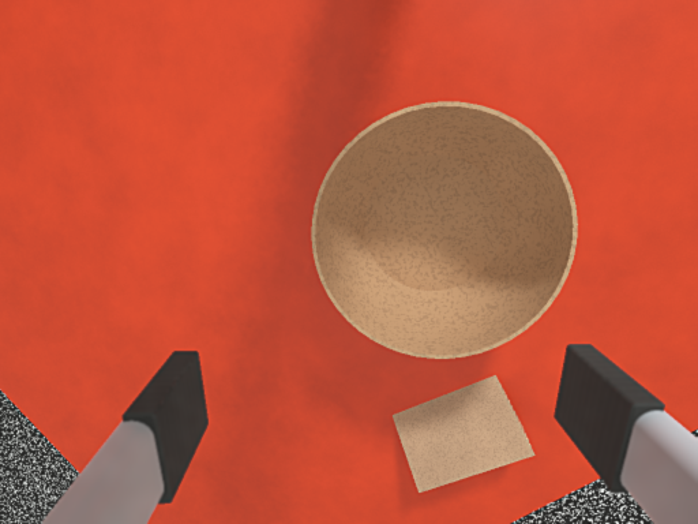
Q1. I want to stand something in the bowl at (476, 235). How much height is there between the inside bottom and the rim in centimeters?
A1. ~7.4 centimetres.

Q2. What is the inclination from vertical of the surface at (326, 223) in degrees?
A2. ~8 degrees.

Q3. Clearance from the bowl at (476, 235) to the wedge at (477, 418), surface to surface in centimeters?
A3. ~8.2 centimetres.

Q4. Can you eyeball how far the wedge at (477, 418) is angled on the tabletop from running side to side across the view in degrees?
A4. ~29 degrees.

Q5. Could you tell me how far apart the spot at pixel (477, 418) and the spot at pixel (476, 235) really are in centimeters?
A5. ~16.8 centimetres.

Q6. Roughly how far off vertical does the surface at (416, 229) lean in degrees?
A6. ~90 degrees.

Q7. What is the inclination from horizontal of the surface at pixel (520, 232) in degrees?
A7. ~55 degrees.

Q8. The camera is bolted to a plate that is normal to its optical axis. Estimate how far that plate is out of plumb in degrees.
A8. ~74 degrees.

